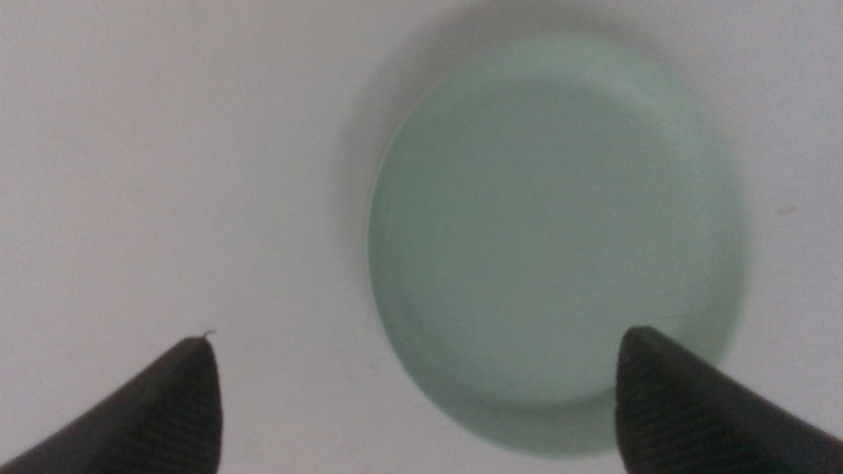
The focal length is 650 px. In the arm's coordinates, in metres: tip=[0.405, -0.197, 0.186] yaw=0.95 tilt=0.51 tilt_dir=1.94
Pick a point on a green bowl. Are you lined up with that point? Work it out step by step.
Green bowl: pixel (554, 244)
Where the gripper would land: (291, 308)
Offset right in the image: about 0.125 m
Offset up in the image: about 0.025 m
Image right, in the arm's axes = (cos(yaw), sin(yaw)) = (cos(0.95), sin(0.95)) = (0.582, 0.813)
Image up, in the arm's axes = (-sin(yaw), cos(yaw)) = (-0.813, 0.582)
Move = offset right * image right + offset up * image up = 0.125 * (0.582, 0.813) + 0.025 * (-0.813, 0.582) = (0.052, 0.116) m
Goal = tip + move = (0.405, -0.197) + (0.052, 0.116) = (0.457, -0.081) m
Distance to move = sqrt(0.052^2 + 0.116^2) = 0.127 m
Lined up (within 0.02 m)? 0.127 >= 0.02, so no
